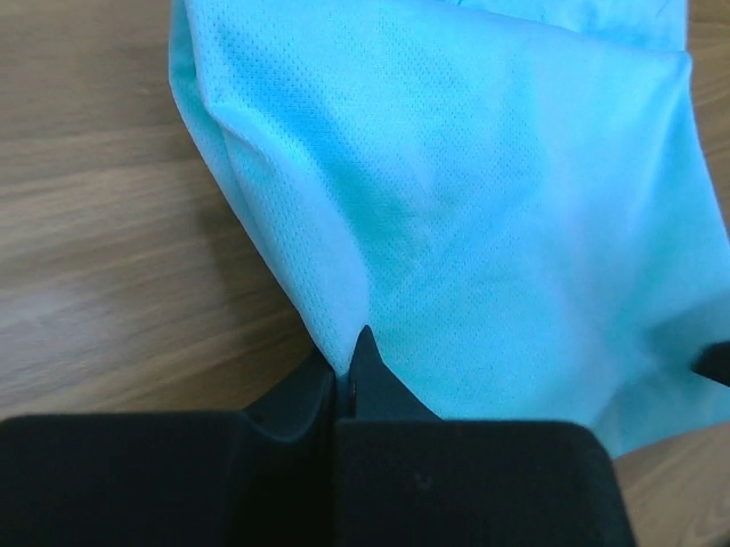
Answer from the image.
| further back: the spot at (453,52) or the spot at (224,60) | spot at (453,52) |
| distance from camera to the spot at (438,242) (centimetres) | 15.6 |
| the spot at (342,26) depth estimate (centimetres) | 13.2 |
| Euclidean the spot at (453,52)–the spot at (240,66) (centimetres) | 7.5 |
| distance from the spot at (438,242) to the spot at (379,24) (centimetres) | 7.2 |
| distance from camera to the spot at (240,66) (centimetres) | 11.8 |
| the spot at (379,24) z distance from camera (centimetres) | 13.8 |
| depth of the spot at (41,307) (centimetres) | 11.9 |
